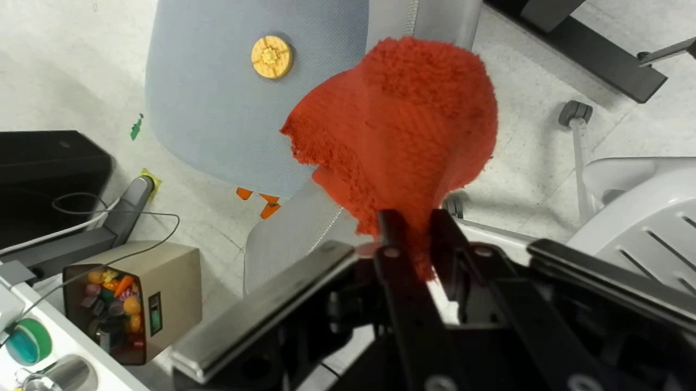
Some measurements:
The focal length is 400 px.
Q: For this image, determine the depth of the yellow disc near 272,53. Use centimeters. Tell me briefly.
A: From the lens, the yellow disc near 272,53 is about 70.8 cm away.
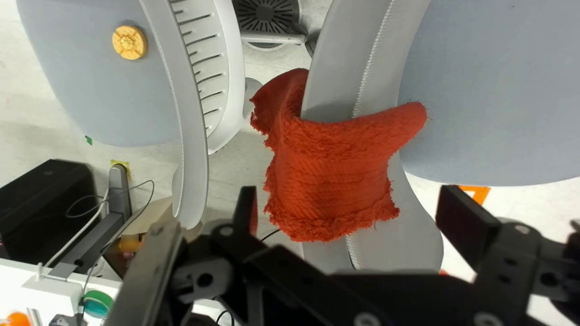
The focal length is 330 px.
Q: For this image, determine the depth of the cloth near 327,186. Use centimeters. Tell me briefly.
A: From the lens, the cloth near 327,186 is about 25.2 cm away.
